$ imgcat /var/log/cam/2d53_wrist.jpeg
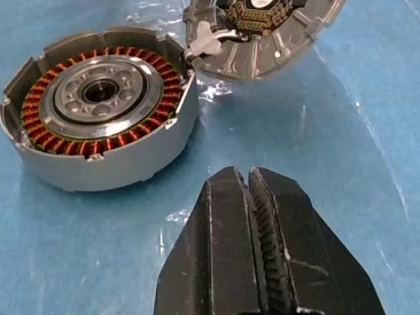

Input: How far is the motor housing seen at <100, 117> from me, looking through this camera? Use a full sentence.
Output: The camera is separated from the motor housing seen at <100, 117> by 7.9 inches.
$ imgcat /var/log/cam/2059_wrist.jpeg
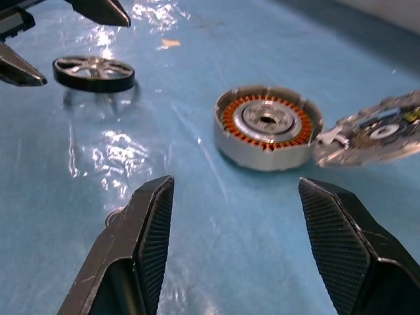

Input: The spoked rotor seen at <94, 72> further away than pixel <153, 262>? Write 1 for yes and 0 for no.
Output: 1
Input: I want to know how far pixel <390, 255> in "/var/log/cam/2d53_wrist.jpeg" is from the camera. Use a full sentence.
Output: The camera is separated from pixel <390, 255> in "/var/log/cam/2d53_wrist.jpeg" by 7.5 inches.
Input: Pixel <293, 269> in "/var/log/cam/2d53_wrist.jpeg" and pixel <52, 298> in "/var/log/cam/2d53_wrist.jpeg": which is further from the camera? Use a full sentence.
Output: Checking pixel <293, 269> in "/var/log/cam/2d53_wrist.jpeg" against pixel <52, 298> in "/var/log/cam/2d53_wrist.jpeg", the farther from the camera turns out to be pixel <52, 298> in "/var/log/cam/2d53_wrist.jpeg".
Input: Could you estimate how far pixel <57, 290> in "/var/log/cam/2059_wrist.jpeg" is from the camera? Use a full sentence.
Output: Pixel <57, 290> in "/var/log/cam/2059_wrist.jpeg" lies at roughly 6.0 inches from the camera.
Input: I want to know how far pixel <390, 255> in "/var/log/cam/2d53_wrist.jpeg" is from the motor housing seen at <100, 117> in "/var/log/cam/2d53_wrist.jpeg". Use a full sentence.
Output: distance from pixel <390, 255> in "/var/log/cam/2d53_wrist.jpeg" to the motor housing seen at <100, 117> in "/var/log/cam/2d53_wrist.jpeg" is roughly 5.3 inches
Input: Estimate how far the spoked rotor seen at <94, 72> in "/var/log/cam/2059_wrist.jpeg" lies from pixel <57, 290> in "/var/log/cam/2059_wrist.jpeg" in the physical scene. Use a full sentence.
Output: The direct distance between pixel <57, 290> in "/var/log/cam/2059_wrist.jpeg" and the spoked rotor seen at <94, 72> in "/var/log/cam/2059_wrist.jpeg" works out to 8.5 inches.
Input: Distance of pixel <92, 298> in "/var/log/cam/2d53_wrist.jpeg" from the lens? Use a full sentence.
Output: As far as I can tell, pixel <92, 298> in "/var/log/cam/2d53_wrist.jpeg" is 7.2 inches from the camera.
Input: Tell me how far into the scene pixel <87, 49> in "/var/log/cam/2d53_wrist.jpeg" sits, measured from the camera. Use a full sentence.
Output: The camera's distance to pixel <87, 49> in "/var/log/cam/2d53_wrist.jpeg" comes out to 9.6 inches.
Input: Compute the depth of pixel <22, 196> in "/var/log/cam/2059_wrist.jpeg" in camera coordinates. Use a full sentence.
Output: Pixel <22, 196> in "/var/log/cam/2059_wrist.jpeg" has a depth from the camera of 7.6 inches.
